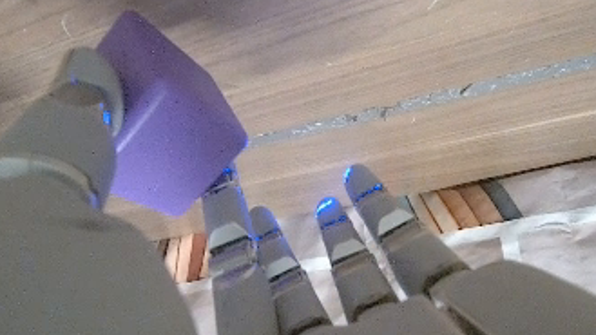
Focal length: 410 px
Input: Along the optical axis, what's the offset from point <259, 46> to point <499, 95>? Tell me briefly.
Output: Roughly 0.077 m farther from the camera.
Input: Find the depth of point <310, 120>. Tell me briefly.
Output: 0.318 m.
Input: Please give distance of point <310, 120> from point <218, 248>. Tell me briefly.
Output: Around 0.195 m, point to point.
